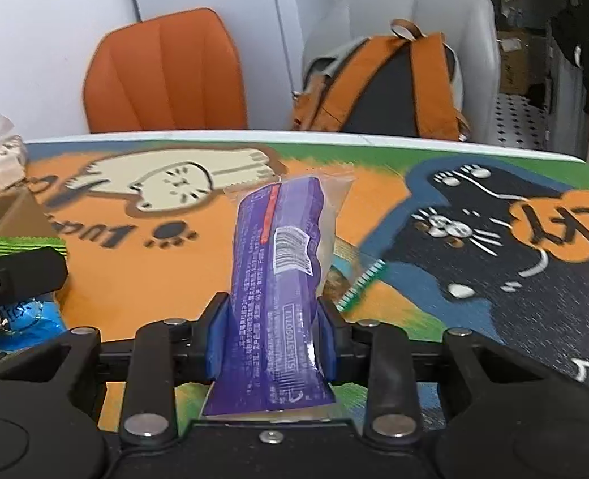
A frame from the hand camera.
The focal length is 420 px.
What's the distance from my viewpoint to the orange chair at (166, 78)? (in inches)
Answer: About 43.8 inches from the camera.
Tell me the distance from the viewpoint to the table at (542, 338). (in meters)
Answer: Maybe 0.240 meters.
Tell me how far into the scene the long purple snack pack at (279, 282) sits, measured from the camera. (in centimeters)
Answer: Around 13.0 centimeters.
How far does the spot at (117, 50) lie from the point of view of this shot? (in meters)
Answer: 1.068 meters or so.
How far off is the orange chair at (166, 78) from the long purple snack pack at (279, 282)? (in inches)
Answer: They're about 45.2 inches apart.
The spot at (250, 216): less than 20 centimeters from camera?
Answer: yes
